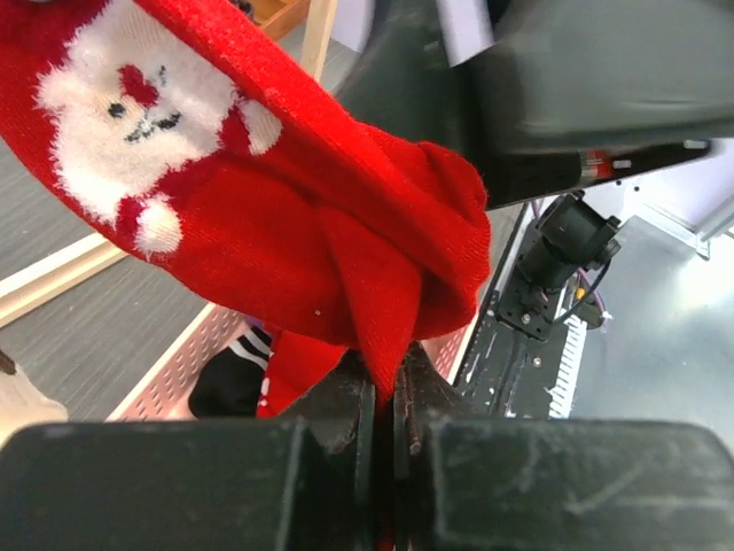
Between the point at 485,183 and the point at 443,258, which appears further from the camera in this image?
the point at 485,183

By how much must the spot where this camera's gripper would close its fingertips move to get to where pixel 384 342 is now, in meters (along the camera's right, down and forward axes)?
(-0.001, -0.005, -0.047)

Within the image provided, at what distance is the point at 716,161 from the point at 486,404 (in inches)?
22.31

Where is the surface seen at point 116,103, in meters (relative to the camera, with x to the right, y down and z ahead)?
(-0.044, -0.031, 0.090)

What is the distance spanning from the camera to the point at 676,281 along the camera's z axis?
724mm

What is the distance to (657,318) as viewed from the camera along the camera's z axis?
0.665 meters

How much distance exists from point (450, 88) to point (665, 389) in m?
0.592

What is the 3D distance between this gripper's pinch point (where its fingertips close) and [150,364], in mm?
367

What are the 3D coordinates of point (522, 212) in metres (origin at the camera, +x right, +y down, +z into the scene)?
(0.230, -0.092, 0.720)

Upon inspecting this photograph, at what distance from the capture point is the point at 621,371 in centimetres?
59.2

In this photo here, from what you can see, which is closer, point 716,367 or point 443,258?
point 443,258

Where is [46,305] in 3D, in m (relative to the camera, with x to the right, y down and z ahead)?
(-0.288, 0.027, 0.459)

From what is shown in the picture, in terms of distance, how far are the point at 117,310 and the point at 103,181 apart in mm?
423

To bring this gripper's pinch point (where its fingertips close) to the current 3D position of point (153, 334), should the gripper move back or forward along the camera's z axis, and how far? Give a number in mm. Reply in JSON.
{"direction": "forward", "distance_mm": 320}

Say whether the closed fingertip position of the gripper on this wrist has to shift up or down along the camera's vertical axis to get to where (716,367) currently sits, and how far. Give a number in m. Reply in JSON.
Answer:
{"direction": "down", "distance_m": 0.105}

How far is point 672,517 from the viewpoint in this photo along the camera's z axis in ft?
0.096

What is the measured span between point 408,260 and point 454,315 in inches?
0.73

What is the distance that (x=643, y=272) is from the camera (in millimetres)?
714

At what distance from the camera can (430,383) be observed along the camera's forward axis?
9.8 centimetres

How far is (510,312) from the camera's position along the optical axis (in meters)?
0.591

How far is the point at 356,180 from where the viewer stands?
94 mm

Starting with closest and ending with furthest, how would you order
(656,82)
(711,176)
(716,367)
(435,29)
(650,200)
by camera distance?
(656,82) → (435,29) → (716,367) → (711,176) → (650,200)

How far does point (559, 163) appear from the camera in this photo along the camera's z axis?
0.462 ft

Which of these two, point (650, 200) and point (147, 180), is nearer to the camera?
point (147, 180)

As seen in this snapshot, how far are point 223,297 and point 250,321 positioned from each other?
39.6cm

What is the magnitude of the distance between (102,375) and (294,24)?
645mm

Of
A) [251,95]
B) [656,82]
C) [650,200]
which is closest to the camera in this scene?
[656,82]
